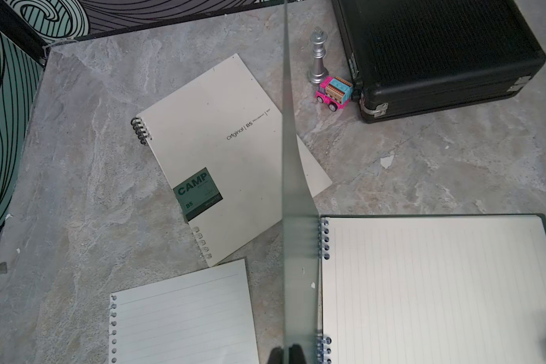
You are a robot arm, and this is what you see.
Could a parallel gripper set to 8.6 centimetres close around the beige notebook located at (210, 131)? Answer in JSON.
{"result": false}
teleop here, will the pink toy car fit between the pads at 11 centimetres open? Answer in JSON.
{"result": true}
